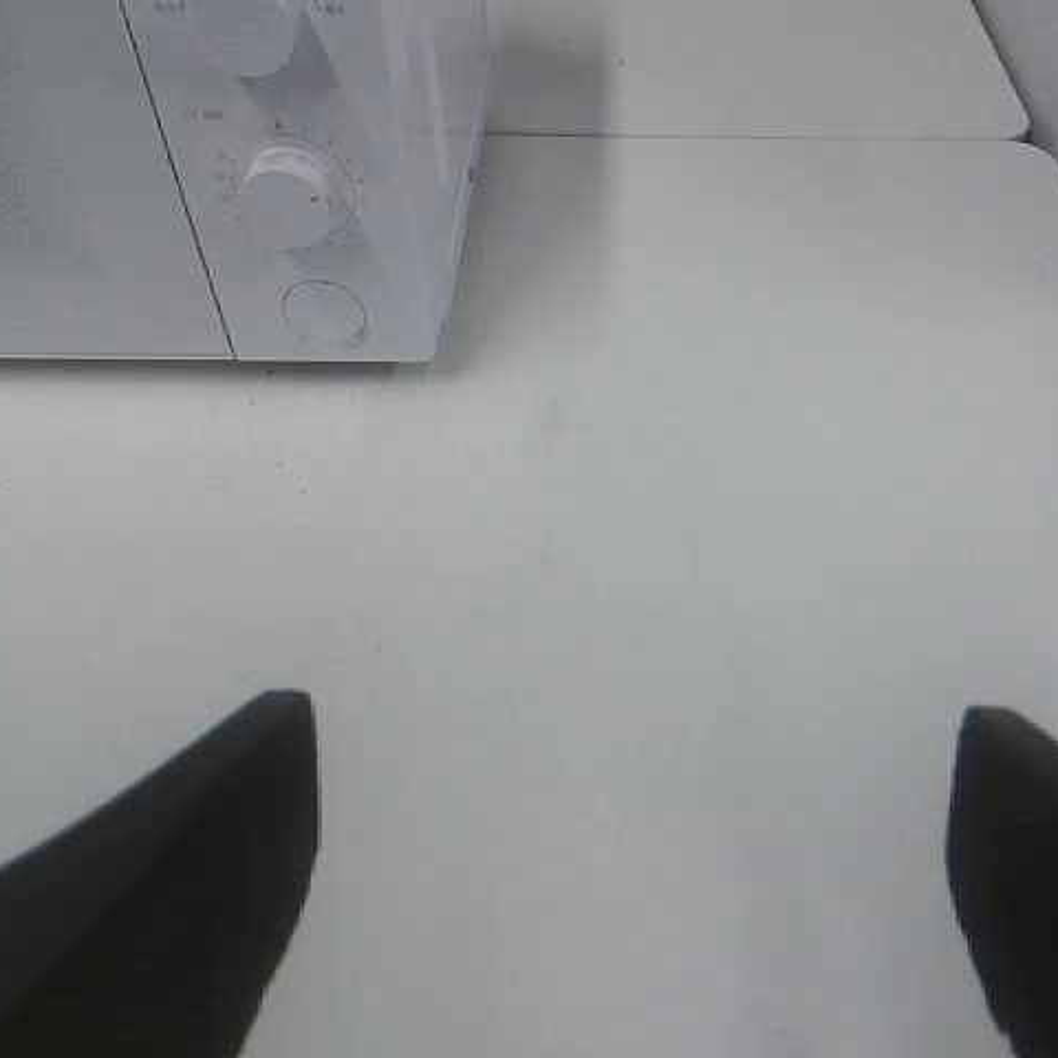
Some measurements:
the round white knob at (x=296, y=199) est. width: 0.04 metres
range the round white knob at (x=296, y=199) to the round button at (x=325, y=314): 0.07 metres
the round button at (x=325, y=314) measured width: 0.03 metres
